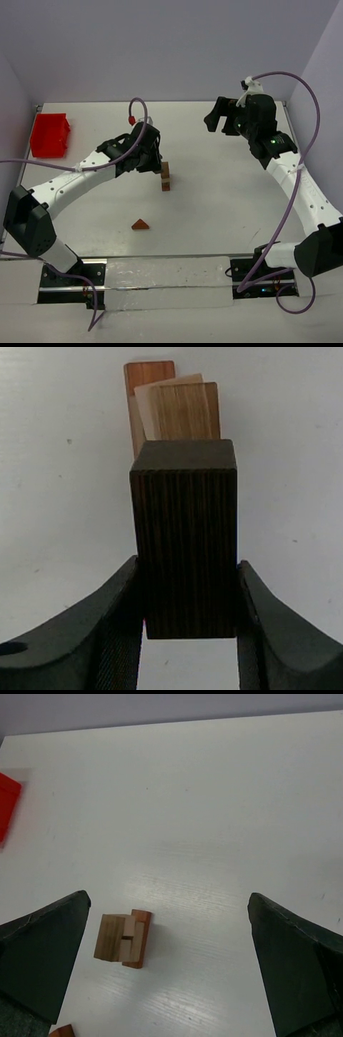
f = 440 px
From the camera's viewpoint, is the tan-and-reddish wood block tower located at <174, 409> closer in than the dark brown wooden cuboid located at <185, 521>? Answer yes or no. No
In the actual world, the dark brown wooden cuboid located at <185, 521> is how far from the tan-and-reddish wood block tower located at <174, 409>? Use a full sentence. The vector from the dark brown wooden cuboid located at <185, 521> to the tan-and-reddish wood block tower located at <174, 409> has a length of 0.092m.
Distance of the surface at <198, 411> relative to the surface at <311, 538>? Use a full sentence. The real-world distance between the surface at <311, 538> and the surface at <198, 411> is approximately 0.183m.
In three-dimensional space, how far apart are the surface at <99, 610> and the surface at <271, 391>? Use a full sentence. The surface at <271, 391> lies at a distance from the surface at <99, 610> of about 0.252m.
